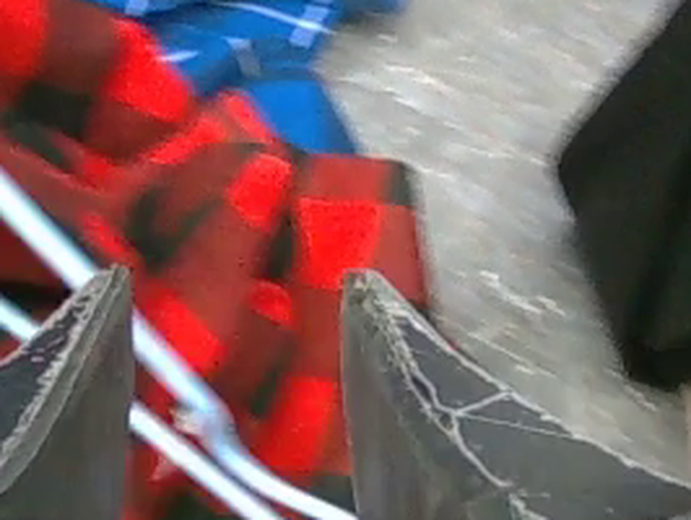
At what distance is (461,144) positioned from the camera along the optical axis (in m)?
0.577

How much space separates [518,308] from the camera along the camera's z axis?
527 mm

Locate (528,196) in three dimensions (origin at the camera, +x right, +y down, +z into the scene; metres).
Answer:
(0.099, -0.036, 0.568)

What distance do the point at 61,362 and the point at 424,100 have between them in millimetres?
501

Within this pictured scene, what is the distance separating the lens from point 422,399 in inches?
3.82

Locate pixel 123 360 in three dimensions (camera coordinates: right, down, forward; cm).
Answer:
(-2.9, 1.3, 13.1)

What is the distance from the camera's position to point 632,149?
39.5 centimetres

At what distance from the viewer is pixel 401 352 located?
0.362 feet

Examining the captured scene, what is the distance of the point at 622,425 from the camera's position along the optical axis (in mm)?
506

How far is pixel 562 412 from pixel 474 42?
23.8cm

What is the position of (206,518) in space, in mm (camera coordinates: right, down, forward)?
(-50, 91, 364)

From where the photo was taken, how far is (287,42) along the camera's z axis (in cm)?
50.4

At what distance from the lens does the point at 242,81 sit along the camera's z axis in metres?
0.494

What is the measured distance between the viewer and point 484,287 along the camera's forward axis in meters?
0.530
